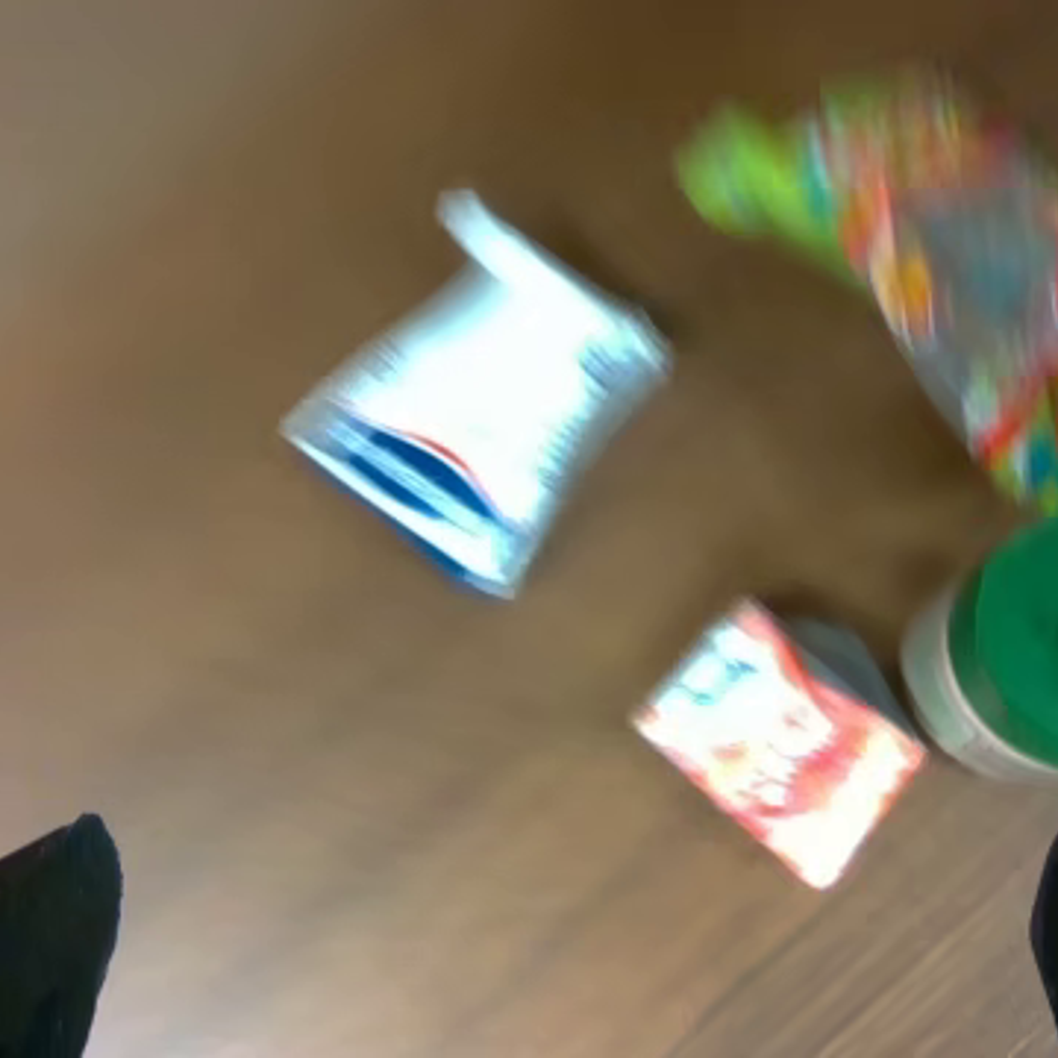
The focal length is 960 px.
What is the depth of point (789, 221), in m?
0.31
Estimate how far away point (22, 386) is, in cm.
40.0
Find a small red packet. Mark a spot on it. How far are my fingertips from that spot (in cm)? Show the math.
Where the fingertips would meet: at (574, 875), depth ≈ 9.5 cm
Small red packet: at (777, 736), depth ≈ 29.7 cm
Ahead = object depth - fingertip depth = 29.7 - 9.5 = 20.2 cm
Right of the fingertips ≈ 6.3 cm
Down from the fingertips ≈ 3.1 cm
Distance = sqrt(ahead^2 + right^2 + down^2) = sqrt(20.2^2 + 6.3^2 + 3.1^2) = 21.4 cm
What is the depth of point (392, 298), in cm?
39.3
